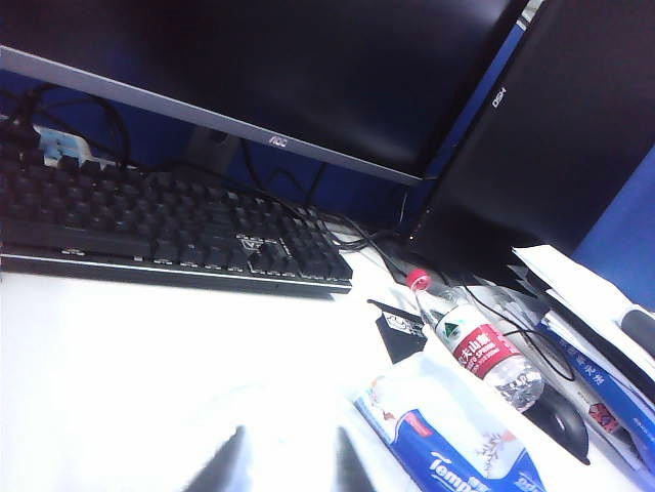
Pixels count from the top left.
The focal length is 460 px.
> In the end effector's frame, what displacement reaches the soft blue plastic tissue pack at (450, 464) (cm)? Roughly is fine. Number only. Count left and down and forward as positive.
[-9, +22, +16]
